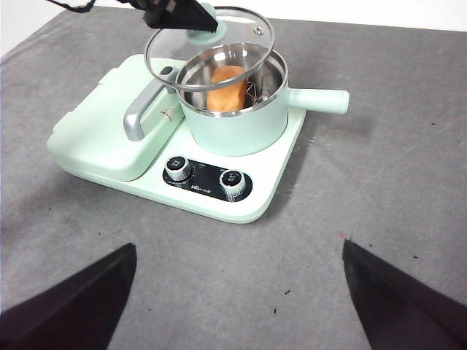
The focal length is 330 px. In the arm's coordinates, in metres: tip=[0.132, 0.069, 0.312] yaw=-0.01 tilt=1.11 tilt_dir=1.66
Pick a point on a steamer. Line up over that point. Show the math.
Steamer: pixel (233, 117)
Where the gripper would land: below the image
Error right in the image ≈ -0.035 m
Error up in the image ≈ 0.270 m
Image right, in the arm's axes = (cos(yaw), sin(yaw)) = (cos(-0.01), sin(-0.01)) = (1.000, -0.010)
Image up, in the arm's axes = (-sin(yaw), cos(yaw)) = (0.010, 1.000)
Move = error right × image right + error up × image up = -0.035 × (1.000, -0.010) + 0.270 × (0.010, 1.000) = (-0.032, 0.270) m
New position = tip + move = (0.132, 0.069) + (-0.032, 0.270) = (0.100, 0.339) m
Distance to move = √((-0.032)² + 0.270²) = 0.272 m
Lined up before the move (within 0.02 m)? 0.272 ≥ 0.02, so no
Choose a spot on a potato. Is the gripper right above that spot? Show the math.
Potato: pixel (228, 90)
Where the gripper would land: below the image
Error right in the image ≈ -0.041 m
Error up in the image ≈ 0.322 m
Image right, in the arm's axes = (cos(yaw), sin(yaw)) = (cos(-0.01), sin(-0.01)) = (1.000, -0.010)
Image up, in the arm's axes = (-sin(yaw), cos(yaw)) = (0.010, 1.000)
Move = error right × image right + error up × image up = -0.041 × (1.000, -0.010) + 0.322 × (0.010, 1.000) = (-0.038, 0.322) m
New position = tip + move = (0.132, 0.069) + (-0.038, 0.322) = (0.094, 0.391) m
Distance to move = √((-0.038)² + 0.322²) = 0.324 m
Lined up (within 0.02 m)? 0.324 ≥ 0.02, so no
